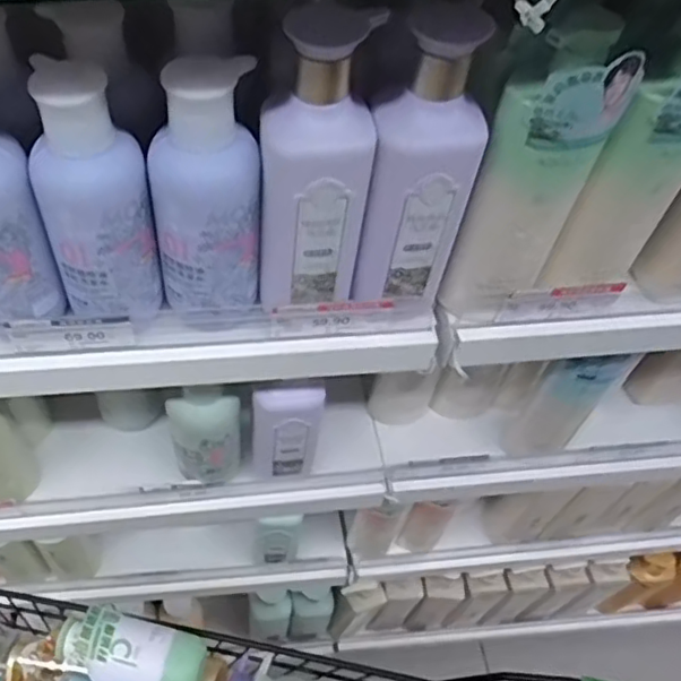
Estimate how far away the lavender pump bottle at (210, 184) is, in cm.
48.1
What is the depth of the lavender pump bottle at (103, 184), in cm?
48.2
